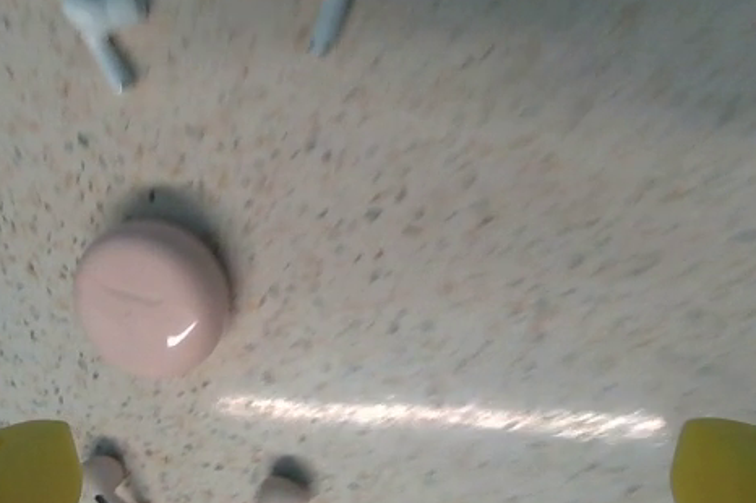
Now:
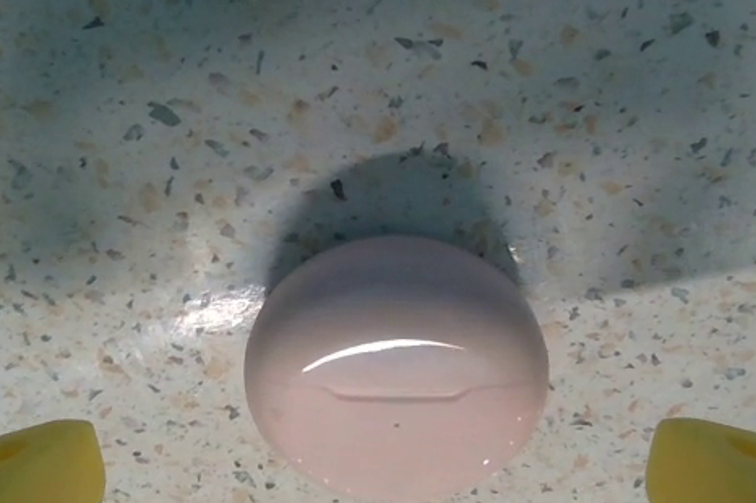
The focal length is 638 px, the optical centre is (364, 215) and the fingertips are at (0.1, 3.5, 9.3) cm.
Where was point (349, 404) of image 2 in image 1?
[109, 294]
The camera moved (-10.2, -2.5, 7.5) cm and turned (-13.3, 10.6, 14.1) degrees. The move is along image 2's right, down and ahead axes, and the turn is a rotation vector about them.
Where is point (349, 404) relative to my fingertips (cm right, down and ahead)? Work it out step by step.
Match in image 1: (109, 294)
Lens distortion: small
Corrected for the turn = (109, 294) rotated by (13.3, -10.6, -14.1) degrees = (-23, 227)
Parallax in x = -23 - 349 = -372 px
Pixels from centre = -23 - 364 = -387 px
Depth = (focal length * move right - pixels from centre * move ahead) / parallax = (638 * (-10.2) - (-387) * 7.5) / (-372) = (-6507.6 - (-2902.5)) / (-372) = -3605.1 / (-372) = 9.7 cm
Right of the camera = (x - centre x) * depth / focal length = (349 - 364) * 9.7 / 638 = -0.2 cm
Down from the camera = (y - centre y) * depth / focal length = (404 - 215) * 9.7 / 638 = 2.9 cm
From the fingertips = (right, down, depth) - fingertips = (-0.2, 2.9, 9.7) - (0.1, 3.5, 9.3) = (-0.3, -0.6, 0.4) cm
Between the fingers? maybe
